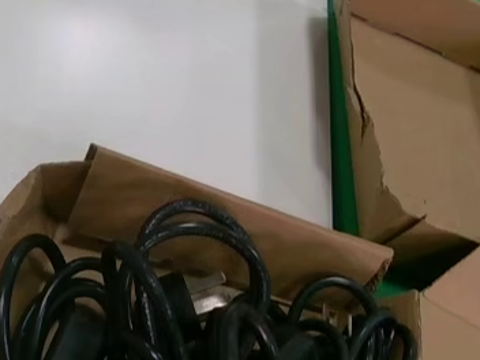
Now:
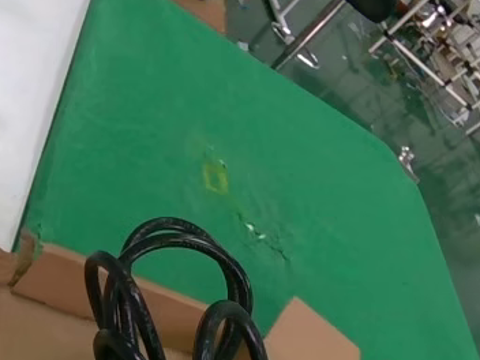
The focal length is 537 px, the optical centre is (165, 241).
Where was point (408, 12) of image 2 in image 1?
out of view
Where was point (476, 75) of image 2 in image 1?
out of view
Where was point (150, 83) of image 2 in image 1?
out of view
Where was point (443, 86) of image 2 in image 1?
out of view
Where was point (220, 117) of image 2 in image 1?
out of view
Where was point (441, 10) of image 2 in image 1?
out of view
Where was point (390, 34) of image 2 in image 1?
out of view
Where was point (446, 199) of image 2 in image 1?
out of view
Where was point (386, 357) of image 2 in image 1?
out of view
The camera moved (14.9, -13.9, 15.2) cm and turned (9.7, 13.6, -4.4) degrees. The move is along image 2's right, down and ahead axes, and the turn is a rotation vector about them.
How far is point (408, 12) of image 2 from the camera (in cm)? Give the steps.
In image 1: out of view, so can't triangulate
Estimated depth ≈ 422.5 cm
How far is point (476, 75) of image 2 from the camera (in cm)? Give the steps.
In image 1: out of view, so can't triangulate
Estimated depth ≈ 437.6 cm
